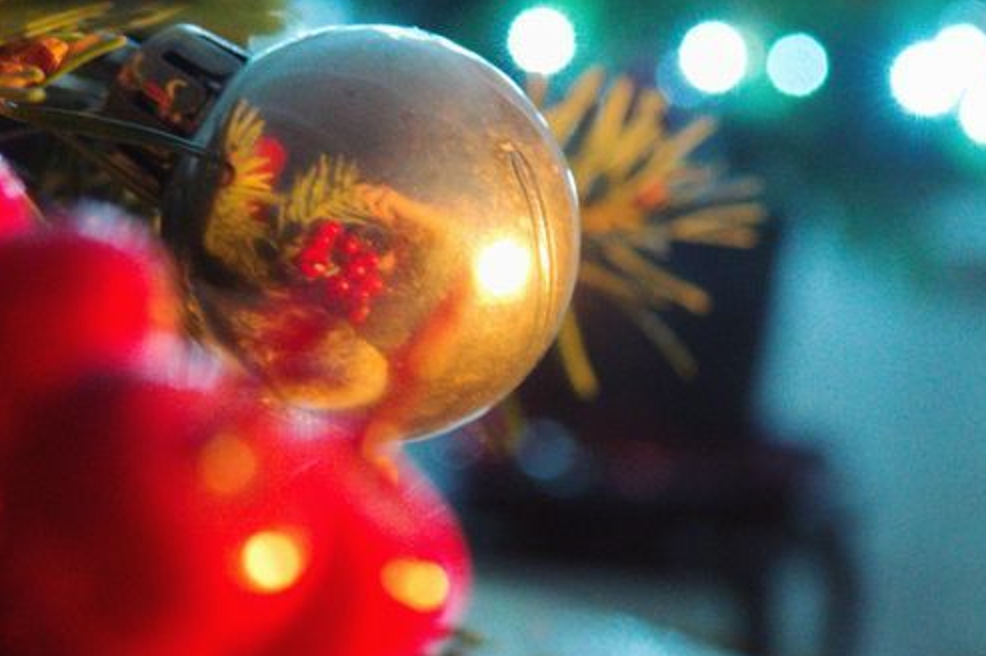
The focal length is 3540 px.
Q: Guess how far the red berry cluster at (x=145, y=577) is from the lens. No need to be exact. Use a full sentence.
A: Along the camera's viewing axis, the red berry cluster at (x=145, y=577) is 167 millimetres out.
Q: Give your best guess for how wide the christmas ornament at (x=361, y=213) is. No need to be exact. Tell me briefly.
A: The christmas ornament at (x=361, y=213) is approximately 26 millimetres in width.
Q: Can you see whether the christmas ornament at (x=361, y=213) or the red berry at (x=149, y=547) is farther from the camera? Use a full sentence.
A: From the camera's viewpoint, the farther of the christmas ornament at (x=361, y=213) and the red berry at (x=149, y=547) is the christmas ornament.
